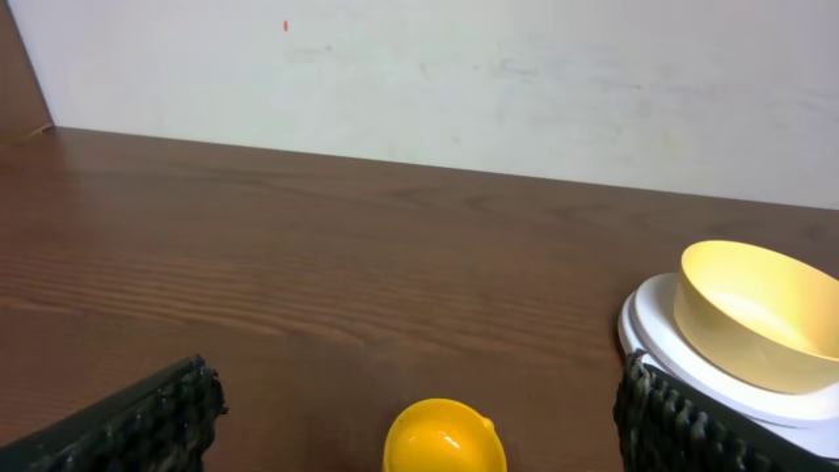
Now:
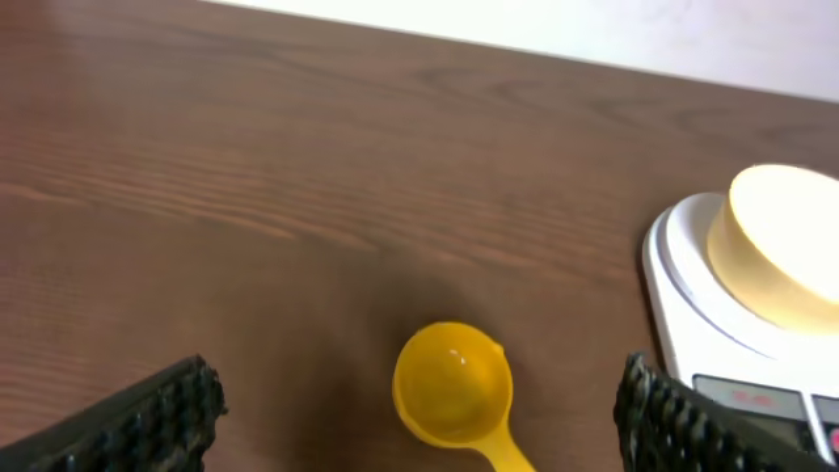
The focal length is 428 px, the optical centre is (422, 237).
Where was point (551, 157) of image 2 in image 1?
[522, 255]
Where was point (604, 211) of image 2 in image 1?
[577, 299]
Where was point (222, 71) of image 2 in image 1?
[218, 196]
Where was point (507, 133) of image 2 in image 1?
[480, 237]
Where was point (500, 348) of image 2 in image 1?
[489, 422]
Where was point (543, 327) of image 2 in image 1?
[531, 407]
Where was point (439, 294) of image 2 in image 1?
[425, 381]
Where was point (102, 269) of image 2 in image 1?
[83, 371]
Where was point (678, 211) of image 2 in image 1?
[643, 290]
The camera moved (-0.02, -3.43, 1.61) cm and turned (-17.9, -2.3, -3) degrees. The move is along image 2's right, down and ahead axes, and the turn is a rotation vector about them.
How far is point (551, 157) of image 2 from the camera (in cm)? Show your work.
In image 1: (522, 255)
Lens distortion: small
Corrected for the turn = (522, 255) rotated by (17.9, 2.3, 3) degrees = (547, 124)
Disparity in y = 124 − 157 = -33 px
Pixels from centre = 124 − 237 = -113 px
Depth = (focal length × move down − pixels from centre × move ahead) ÷ disparity = (428 × (-3.43) − (-113) × 1.61) ÷ (-33) = (-1468.04 − (-181.93)) ÷ (-33) = -1286.11 ÷ (-33) = 39.0 cm
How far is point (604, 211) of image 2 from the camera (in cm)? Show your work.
In image 1: (577, 299)
Lens distortion: small
Corrected for the turn = (577, 299) rotated by (17.9, 2.3, 3) degrees = (597, 173)
Disparity in y = 173 − 211 = -38 px
Pixels from centre = 173 − 237 = -64 px
Depth = (focal length × move down − pixels from centre × move ahead) ÷ disparity = (428 × (-3.43) − (-64) × 1.61) ÷ (-38) = (-1468.04 − (-103.04)) ÷ (-38) = -1365 ÷ (-38) = 35.9 cm
